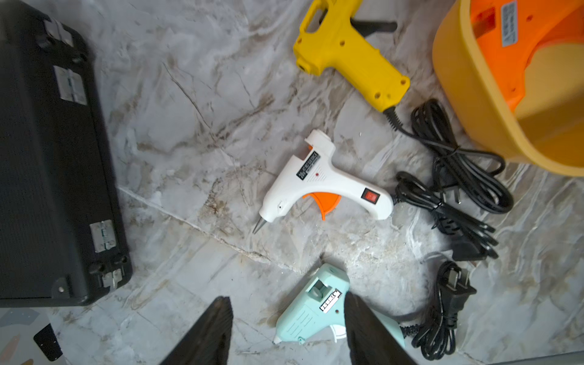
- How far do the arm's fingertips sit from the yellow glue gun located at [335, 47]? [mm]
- ~204 millimetres.
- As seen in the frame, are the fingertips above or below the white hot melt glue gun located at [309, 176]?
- Below.
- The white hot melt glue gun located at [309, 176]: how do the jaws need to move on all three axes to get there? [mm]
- Right by 21 millimetres; up by 3 millimetres; forward by 133 millimetres.
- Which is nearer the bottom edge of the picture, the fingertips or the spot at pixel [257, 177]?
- The fingertips.
